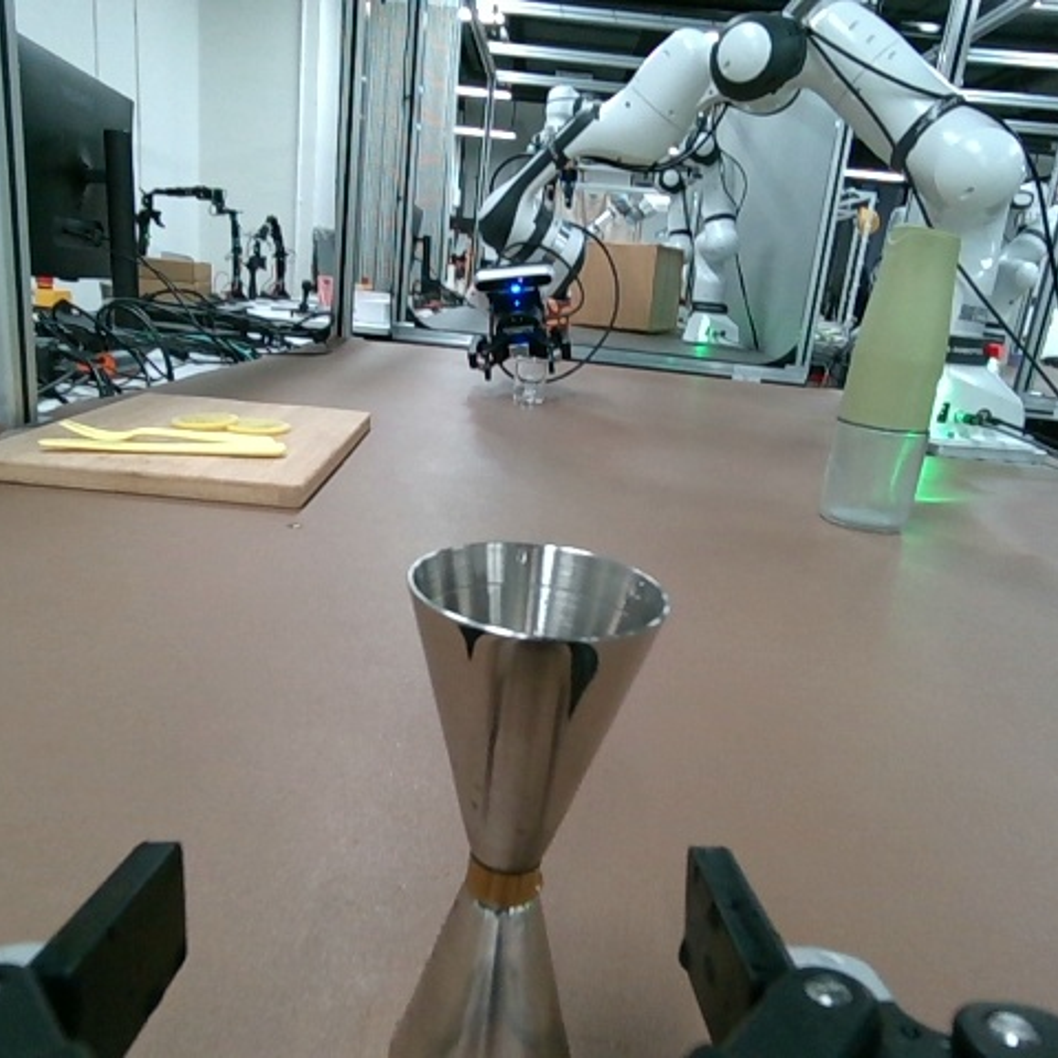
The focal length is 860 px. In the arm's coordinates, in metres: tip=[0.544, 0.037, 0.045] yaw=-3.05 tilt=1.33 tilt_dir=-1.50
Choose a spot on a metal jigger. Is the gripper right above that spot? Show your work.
Metal jigger: pixel (560, 651)
Going straight down, the gripper lands at: (439, 860)
Gap right in the picture ≈ 0.017 m
Gap up in the picture ≈ -0.017 m, ignoring height (the point only appears above the landing spot because of the viewpoint)
Picture right, in the arm's axes = (cos(yaw), sin(yaw)) = (cos(-3.05), sin(-3.05)) = (-0.996, -0.091)
Picture up, in the arm's axes = (-sin(yaw), cos(yaw)) = (0.091, -0.996)
Move = gap right · picture right + gap up · picture up = 0.017 · (-0.996, -0.091) + (-0.017) · (0.091, -0.996) = (-0.018, 0.015) m
New position = tip + move = (0.544, 0.037) + (-0.018, 0.015) = (0.526, 0.052) m
Distance to move = √((-0.018)² + 0.015²) = 0.023 m
Lined up (within 0.02 m)? 0.023 ≥ 0.02, so no
